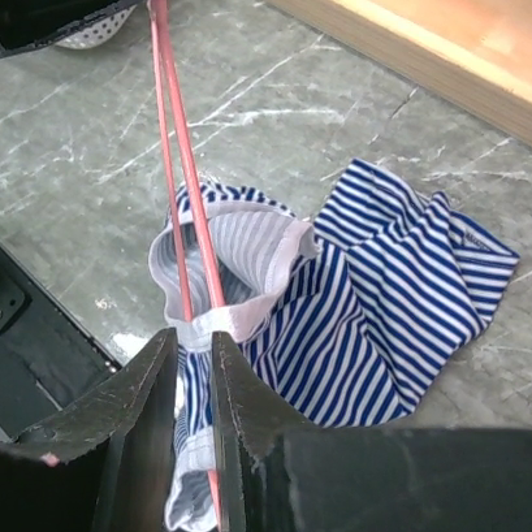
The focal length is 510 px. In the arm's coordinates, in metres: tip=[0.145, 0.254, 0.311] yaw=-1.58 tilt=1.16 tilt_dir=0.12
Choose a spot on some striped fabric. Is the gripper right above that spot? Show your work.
Striped fabric: at (354, 303)
Spot straight below the gripper: (306, 389)
Gap right in the picture ≈ 0.042 m
Gap up in the picture ≈ 0.067 m
Picture right, in the arm's axes = (cos(yaw), sin(yaw)) = (cos(-1.58), sin(-1.58)) = (-0.009, -1.000)
Picture up, in the arm's axes = (-sin(yaw), cos(yaw)) = (1.000, -0.009)
Move = gap right × picture right + gap up × picture up = 0.042 × (-0.009, -1.000) + 0.067 × (1.000, -0.009) = (0.067, -0.043) m
New position = tip + move = (0.145, 0.254) + (0.067, -0.043) = (0.212, 0.211) m
Length of the move = √(0.067² + (-0.043)²) = 0.080 m
Lined up (within 0.02 m)? 0.080 ≥ 0.02, so no
